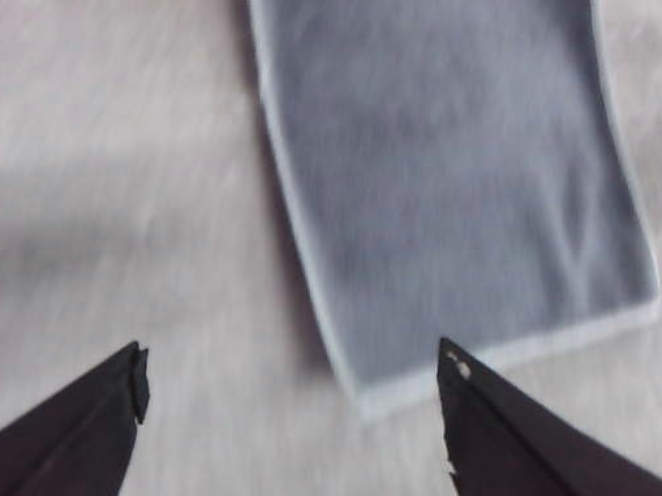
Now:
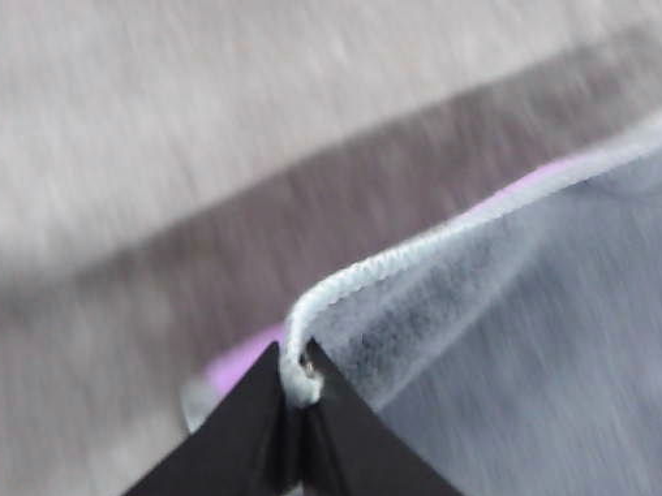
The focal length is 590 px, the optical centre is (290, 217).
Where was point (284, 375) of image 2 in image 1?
on the gripper
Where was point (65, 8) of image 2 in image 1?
out of view
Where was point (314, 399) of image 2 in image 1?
on the gripper
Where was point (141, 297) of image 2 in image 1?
out of view
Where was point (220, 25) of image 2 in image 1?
out of view
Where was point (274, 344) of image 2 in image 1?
on the gripper
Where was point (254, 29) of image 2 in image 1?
out of view
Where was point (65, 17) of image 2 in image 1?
out of view
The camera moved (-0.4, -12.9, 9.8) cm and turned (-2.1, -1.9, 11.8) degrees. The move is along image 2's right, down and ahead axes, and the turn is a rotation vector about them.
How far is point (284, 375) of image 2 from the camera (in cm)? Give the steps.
Same point in image 1: it moves with the camera, so can't triangulate
Depth by eye ~ 10.7 cm
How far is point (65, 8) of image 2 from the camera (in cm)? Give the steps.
Same point in image 1: out of view, so can't triangulate
Depth by eye ~ 17.9 cm
